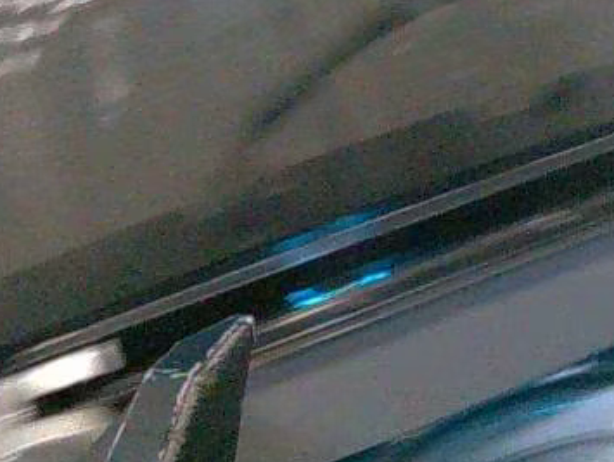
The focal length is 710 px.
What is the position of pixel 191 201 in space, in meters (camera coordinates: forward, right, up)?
(0.290, -0.046, 0.012)

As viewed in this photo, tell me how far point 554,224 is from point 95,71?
202 millimetres

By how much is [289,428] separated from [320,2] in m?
0.173

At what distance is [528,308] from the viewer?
12.03 inches

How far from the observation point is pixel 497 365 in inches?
12.28

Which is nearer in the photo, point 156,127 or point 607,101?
point 156,127

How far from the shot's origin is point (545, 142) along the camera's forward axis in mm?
323

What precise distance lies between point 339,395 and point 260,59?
140 millimetres

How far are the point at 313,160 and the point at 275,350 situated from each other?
0.266 ft

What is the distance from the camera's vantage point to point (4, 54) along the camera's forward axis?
0.250 m

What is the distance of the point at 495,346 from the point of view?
30.8 cm

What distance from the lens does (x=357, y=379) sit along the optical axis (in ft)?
0.966

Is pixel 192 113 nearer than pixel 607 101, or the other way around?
pixel 192 113

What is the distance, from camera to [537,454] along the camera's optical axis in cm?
40.4

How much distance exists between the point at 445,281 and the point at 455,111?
0.075 metres

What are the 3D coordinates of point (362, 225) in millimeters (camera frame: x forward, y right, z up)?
(302, 24, 2)

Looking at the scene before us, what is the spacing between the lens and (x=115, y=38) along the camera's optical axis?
0.849 ft

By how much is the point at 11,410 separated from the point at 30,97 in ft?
0.379

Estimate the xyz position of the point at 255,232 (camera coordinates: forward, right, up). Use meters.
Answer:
(0.305, -0.022, -0.001)

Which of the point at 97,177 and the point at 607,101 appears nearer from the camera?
the point at 97,177

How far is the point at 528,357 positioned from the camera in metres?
0.315
